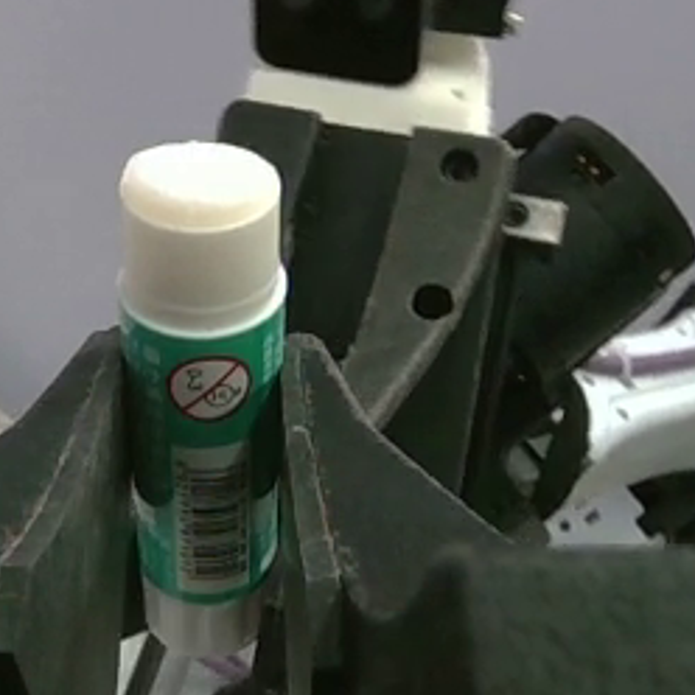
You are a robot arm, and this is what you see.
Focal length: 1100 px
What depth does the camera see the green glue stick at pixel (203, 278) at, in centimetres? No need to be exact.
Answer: Around 12 centimetres
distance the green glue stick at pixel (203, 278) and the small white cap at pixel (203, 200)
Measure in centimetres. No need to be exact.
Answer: Around 1 centimetre
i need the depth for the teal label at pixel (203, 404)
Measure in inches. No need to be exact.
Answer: Around 5 inches
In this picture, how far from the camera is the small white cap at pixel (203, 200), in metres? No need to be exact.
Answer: Around 0.12 metres
